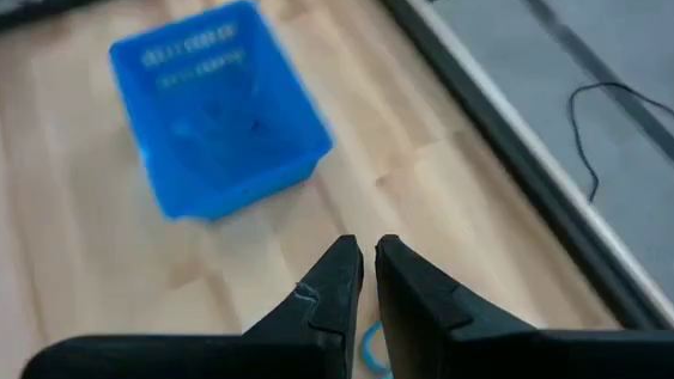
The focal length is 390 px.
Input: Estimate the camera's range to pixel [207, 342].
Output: About 35 mm
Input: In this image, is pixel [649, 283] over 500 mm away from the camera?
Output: No
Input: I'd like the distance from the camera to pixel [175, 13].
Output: About 373 mm
